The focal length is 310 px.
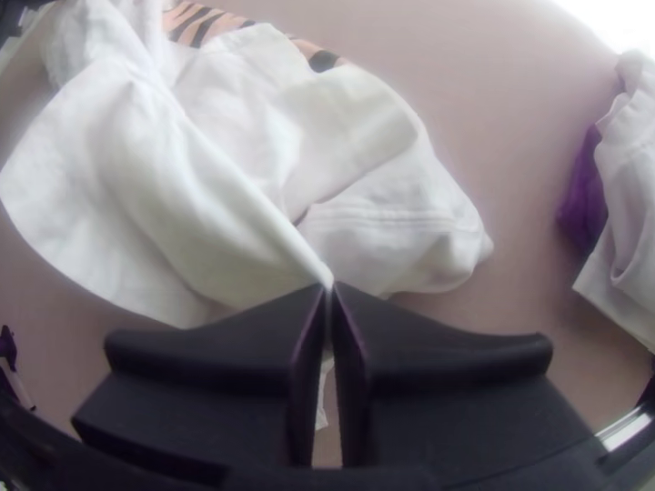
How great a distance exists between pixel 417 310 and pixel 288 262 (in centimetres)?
9.9

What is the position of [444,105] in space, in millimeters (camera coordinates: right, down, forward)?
(81, -96, 190)

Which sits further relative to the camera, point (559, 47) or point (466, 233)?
point (559, 47)

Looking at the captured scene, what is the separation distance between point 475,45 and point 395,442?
0.865 ft

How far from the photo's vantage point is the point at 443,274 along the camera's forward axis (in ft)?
0.470

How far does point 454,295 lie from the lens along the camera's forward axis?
0.585ft

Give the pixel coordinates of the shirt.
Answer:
(156,181)

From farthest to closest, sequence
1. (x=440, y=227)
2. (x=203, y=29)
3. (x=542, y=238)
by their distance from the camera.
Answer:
(x=203, y=29)
(x=542, y=238)
(x=440, y=227)

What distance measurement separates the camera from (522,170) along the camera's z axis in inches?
7.02

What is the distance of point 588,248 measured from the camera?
0.508 feet

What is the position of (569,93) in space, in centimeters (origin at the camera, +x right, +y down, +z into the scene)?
(20.0, -11.8, 17.6)

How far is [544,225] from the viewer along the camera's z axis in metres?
0.173

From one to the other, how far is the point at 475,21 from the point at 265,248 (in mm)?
252

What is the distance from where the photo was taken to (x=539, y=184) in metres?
0.176

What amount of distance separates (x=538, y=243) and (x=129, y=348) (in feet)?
0.708

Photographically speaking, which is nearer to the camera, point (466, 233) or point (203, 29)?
point (466, 233)

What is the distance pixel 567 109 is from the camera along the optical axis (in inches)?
6.92

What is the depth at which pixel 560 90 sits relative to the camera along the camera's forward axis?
17.7 cm
